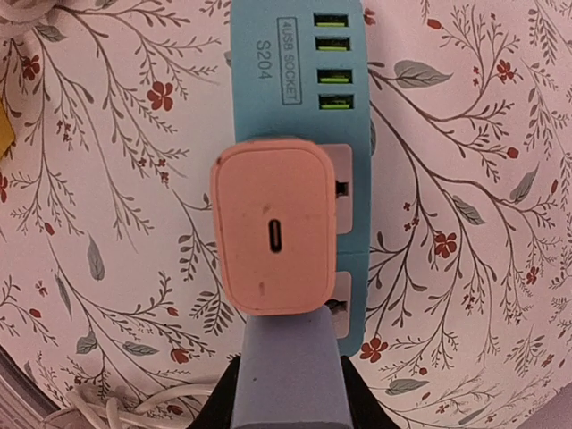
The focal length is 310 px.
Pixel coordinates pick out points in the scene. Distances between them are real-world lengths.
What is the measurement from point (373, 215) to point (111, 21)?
0.539 feet

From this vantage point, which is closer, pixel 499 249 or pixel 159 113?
pixel 159 113

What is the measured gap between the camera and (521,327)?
6.93 inches

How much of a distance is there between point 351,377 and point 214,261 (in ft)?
0.30

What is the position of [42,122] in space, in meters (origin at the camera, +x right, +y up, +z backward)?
(-0.132, 0.048, -0.122)

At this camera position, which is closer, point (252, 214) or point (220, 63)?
point (252, 214)

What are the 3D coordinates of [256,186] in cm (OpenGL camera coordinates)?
(-0.7, 0.6, -6.5)

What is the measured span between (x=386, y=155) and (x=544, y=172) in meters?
0.12

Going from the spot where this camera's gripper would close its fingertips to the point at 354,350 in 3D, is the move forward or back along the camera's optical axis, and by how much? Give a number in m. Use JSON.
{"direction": "forward", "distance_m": 0.036}

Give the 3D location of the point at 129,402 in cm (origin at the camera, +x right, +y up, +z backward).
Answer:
(-11.5, -13.8, -17.2)

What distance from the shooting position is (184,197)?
0.14 m

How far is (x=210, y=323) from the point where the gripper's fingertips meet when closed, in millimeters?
77

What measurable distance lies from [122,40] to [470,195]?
0.642ft

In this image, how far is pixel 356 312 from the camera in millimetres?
124

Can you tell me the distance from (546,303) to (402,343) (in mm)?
134

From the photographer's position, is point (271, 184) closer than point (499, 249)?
Yes

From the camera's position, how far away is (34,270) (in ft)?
0.47

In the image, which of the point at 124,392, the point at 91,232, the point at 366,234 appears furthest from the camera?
the point at 124,392

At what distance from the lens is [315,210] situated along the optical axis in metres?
0.07

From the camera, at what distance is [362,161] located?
10.7cm

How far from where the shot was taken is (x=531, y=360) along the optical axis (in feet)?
0.62

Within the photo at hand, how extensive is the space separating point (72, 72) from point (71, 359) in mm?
185

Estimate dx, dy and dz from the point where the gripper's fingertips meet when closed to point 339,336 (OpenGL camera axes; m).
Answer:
(0.022, -0.002, -0.033)

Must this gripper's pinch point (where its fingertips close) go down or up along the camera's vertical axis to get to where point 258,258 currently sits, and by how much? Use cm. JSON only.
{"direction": "up", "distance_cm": 4.2}

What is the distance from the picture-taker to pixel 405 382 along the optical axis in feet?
0.58

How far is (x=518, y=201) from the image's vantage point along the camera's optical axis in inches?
5.87

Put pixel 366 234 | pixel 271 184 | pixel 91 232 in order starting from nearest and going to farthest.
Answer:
pixel 271 184
pixel 366 234
pixel 91 232
